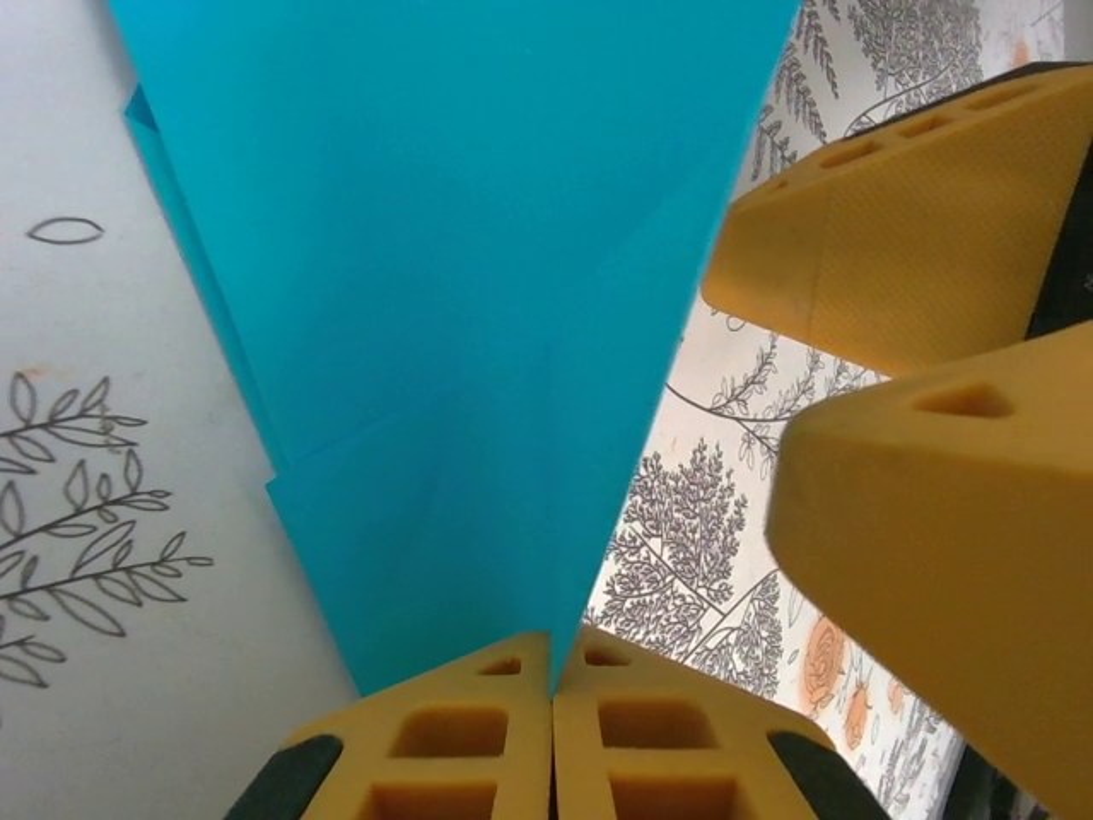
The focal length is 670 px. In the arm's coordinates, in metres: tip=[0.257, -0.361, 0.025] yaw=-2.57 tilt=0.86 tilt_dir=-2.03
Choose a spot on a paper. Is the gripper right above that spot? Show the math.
Paper: pixel (461, 310)
Where the gripper would land: (478, 631)
Gap right in the picture ≈ -0.016 m
Gap up in the picture ≈ 0.047 m
Picture right, in the arm's axes = (cos(yaw), sin(yaw)) = (cos(-2.57), sin(-2.57)) = (-0.841, -0.541)
Picture up, in the arm's axes = (-sin(yaw), cos(yaw)) = (0.541, -0.841)
Move = gap right × picture right + gap up × picture up = -0.016 × (-0.841, -0.541) + 0.047 × (0.541, -0.841) = (0.039, -0.031) m
Goal = tip + move = (0.257, -0.361) + (0.039, -0.031) = (0.296, -0.392) m
Distance to move = √(0.039² + (-0.031)²) = 0.050 m
Lined up (within 0.02 m)? 0.050 ≥ 0.02, so no
